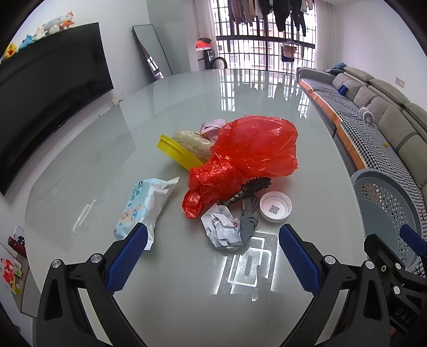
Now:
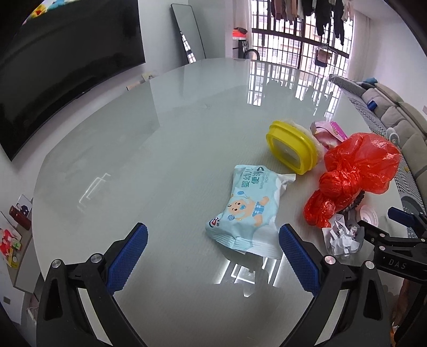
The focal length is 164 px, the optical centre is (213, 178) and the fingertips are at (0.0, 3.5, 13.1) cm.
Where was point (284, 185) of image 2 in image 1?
[164, 190]
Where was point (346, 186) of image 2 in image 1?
[204, 177]
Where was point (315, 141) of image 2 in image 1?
[200, 141]
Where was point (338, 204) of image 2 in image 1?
[202, 195]
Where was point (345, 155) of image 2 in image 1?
[214, 147]
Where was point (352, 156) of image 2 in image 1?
[222, 146]
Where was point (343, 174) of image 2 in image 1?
[204, 166]
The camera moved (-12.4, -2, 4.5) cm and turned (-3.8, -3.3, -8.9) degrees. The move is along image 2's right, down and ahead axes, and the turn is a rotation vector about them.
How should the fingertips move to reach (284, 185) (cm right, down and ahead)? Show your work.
In image 1: (164, 190)
Lens distortion: small
Without the rotation = (164, 190) rotated by (3.8, 3.3, 8.9) degrees = (174, 172)
Shift in x = 174 - 284 = -110 px
Pixels from centre = 174 - 213 = -39 px
Depth = (focal length * move right - pixels from centre * move ahead) / shift = (164 * (-12.4) - (-39) * 4.5) / (-110) = (-2033.6 - (-175.5)) / (-110) = -1858.1 / (-110) = 16.9 cm
Right of the camera: about 7.7 cm
Down from the camera: about 0.8 cm
From the fingertips = (right, down, depth) - fingertips = (7.7, 0.8, 16.9) - (0.0, 3.5, 13.1) = (7.7, -2.7, 3.8) cm
Between the fingers? no
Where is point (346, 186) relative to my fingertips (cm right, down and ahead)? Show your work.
In image 1: (204, 177)
Lens distortion: too large to triangulate
Estimated depth: about 11.6 cm
Right of the camera: about 12.4 cm
Down from the camera: about 0.8 cm
From the fingertips = (right, down, depth) - fingertips = (12.4, 0.8, 11.6) - (0.0, 3.5, 13.1) = (12.4, -2.7, -1.5) cm
Between the fingers? no
